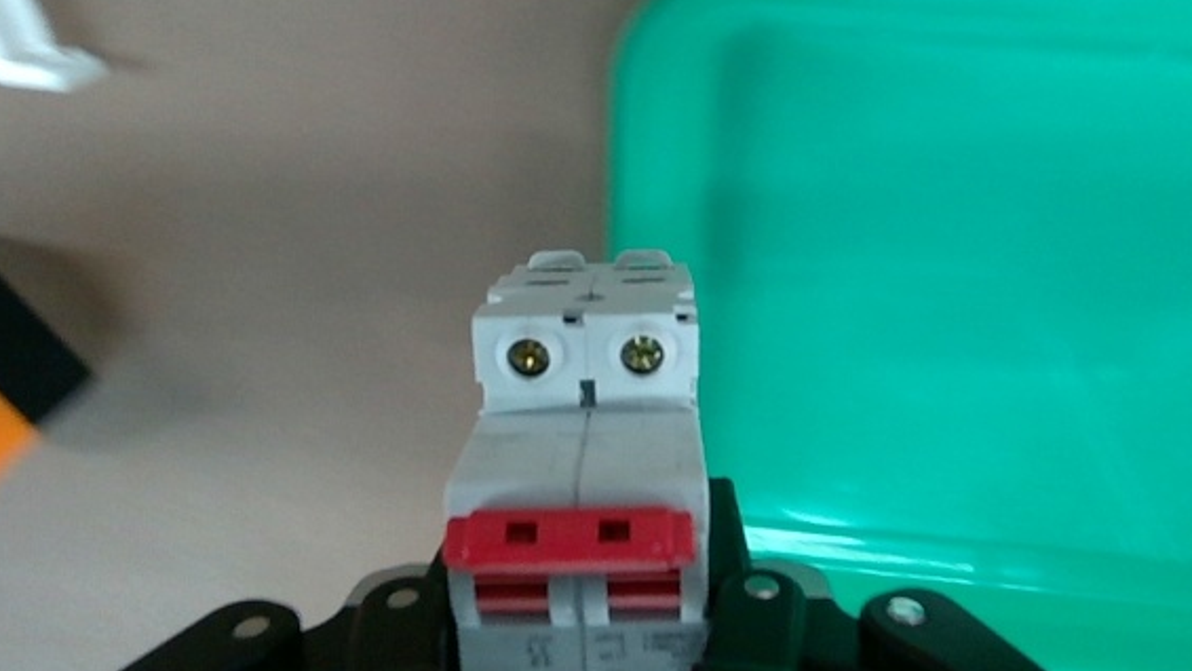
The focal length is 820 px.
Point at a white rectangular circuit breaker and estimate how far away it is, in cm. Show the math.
Location: (577, 537)
Edge pixels: (448, 489), (707, 489)
Size in the image = 707 − 448 = 259 px
Physical size ≈ 3.6 cm
Depth = focal length × physical size / size in the image = 820 × 3.6 / 259 = 11.4 cm
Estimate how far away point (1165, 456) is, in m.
0.287
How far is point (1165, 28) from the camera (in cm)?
20.5
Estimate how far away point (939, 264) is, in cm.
26.1
